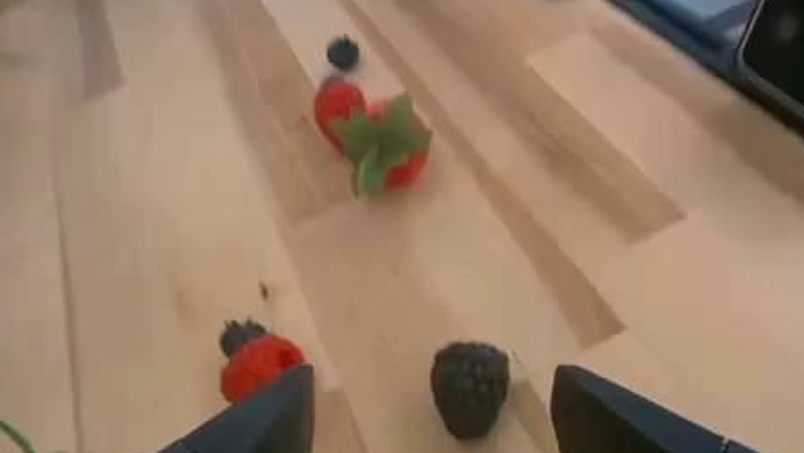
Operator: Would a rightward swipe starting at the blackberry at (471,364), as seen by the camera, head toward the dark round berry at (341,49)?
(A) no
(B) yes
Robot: (A) no
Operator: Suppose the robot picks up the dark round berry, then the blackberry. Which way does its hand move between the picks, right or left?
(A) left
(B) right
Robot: (B) right
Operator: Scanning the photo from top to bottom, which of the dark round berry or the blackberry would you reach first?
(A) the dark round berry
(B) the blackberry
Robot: (A) the dark round berry
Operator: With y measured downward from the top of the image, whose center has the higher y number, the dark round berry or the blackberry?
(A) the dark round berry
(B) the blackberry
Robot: (B) the blackberry
